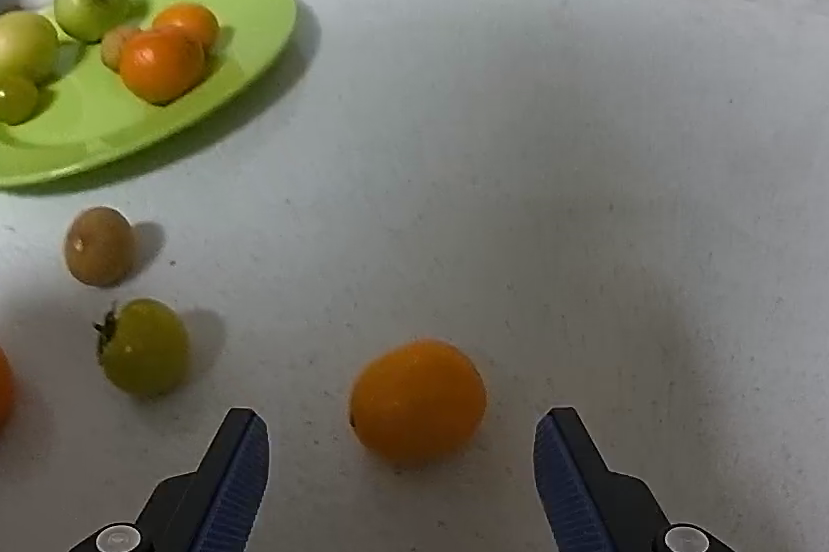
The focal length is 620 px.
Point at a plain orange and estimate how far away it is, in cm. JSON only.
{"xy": [416, 402], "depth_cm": 15.0}
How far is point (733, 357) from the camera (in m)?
0.182
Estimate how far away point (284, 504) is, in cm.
16.0
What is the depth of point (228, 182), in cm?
25.0
